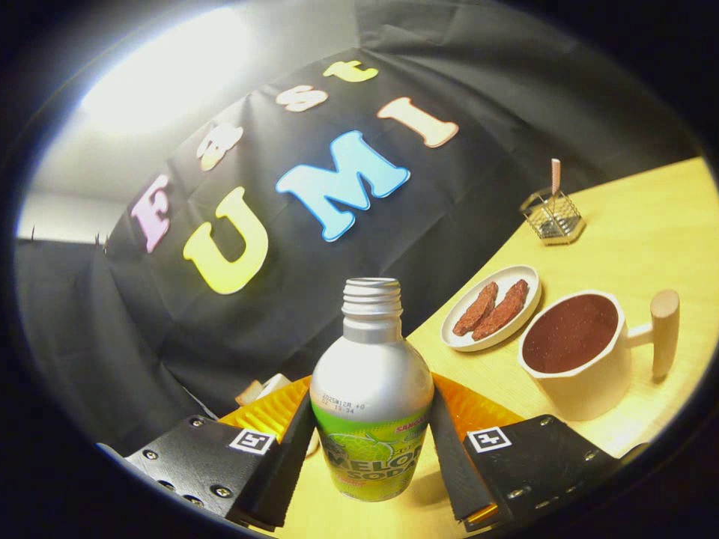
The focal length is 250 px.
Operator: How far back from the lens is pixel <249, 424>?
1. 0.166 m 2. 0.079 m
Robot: 2
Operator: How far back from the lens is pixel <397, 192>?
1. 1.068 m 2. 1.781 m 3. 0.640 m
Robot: 3
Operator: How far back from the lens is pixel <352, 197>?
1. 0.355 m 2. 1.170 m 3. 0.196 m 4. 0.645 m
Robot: 4
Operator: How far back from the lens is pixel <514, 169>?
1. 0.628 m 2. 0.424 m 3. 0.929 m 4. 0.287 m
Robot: 1
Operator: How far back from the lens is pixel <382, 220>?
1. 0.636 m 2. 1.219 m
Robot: 1
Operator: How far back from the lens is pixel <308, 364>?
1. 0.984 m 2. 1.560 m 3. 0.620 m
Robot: 3
